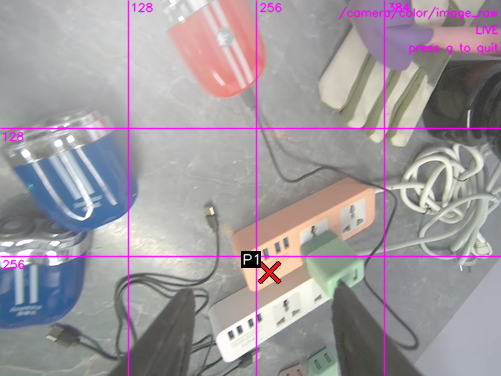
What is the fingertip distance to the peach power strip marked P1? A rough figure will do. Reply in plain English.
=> Around 15 cm to the peach power strip marked P1.
